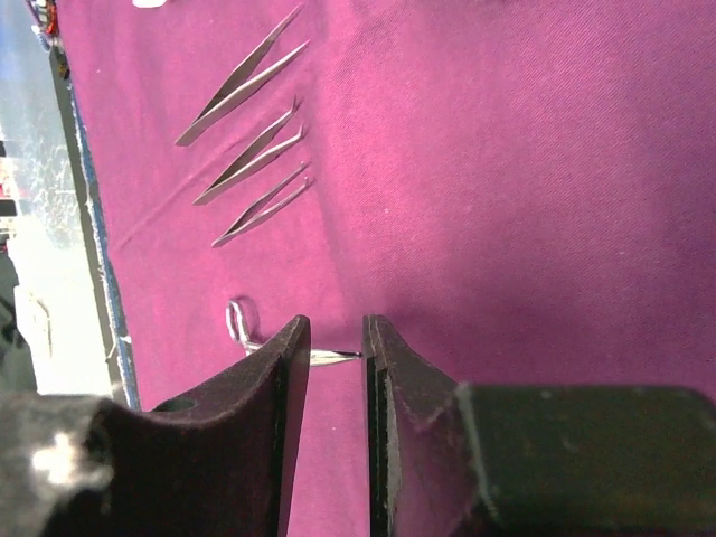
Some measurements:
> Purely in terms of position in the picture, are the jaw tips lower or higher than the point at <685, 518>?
Higher
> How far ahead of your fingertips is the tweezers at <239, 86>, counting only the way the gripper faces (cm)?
14.5 centimeters
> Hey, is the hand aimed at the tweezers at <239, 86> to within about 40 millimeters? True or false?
False
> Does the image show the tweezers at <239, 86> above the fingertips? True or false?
True
